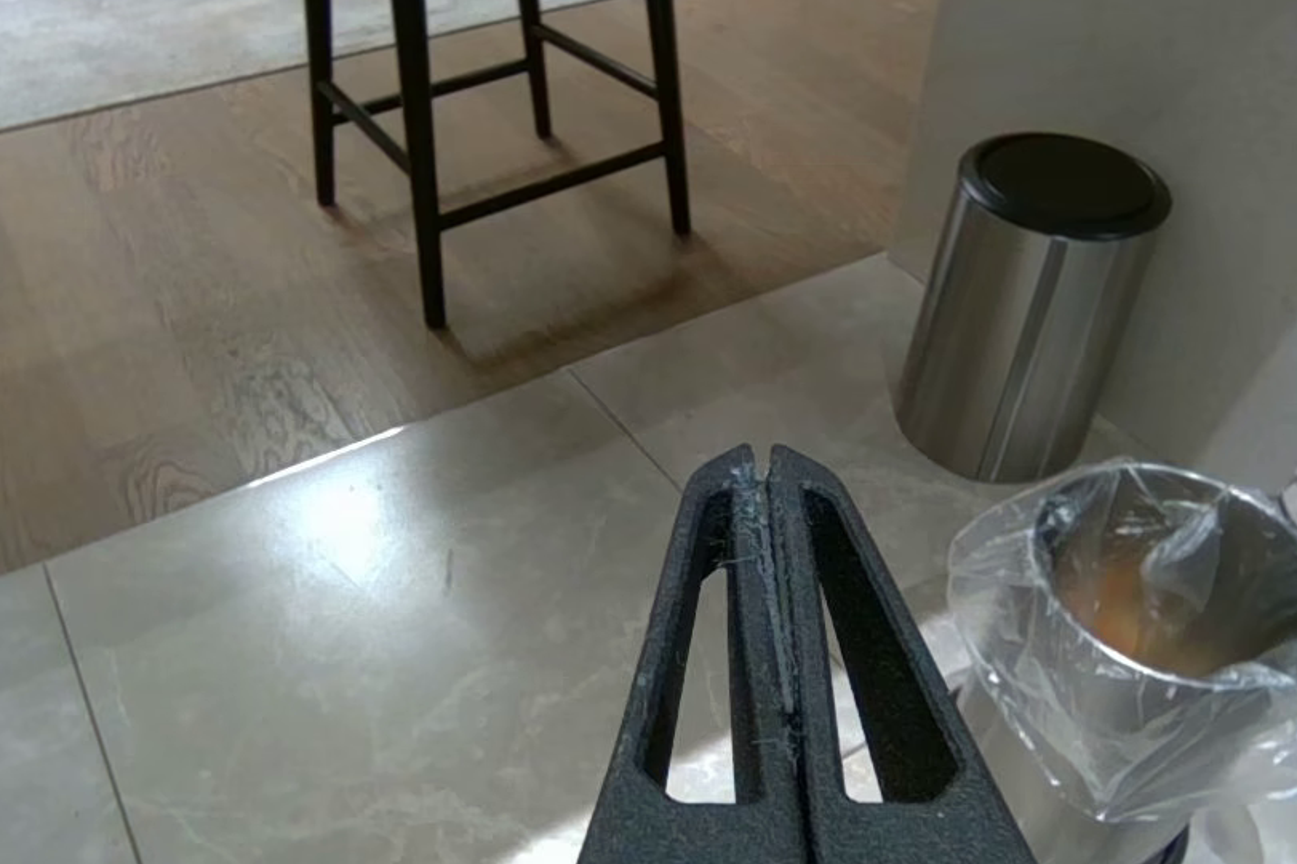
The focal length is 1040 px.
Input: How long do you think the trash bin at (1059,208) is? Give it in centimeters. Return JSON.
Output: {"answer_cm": 36.5}
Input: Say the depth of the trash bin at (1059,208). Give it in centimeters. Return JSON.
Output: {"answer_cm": 97.3}
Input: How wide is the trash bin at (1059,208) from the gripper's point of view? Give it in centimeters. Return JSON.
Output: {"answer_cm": 19.7}
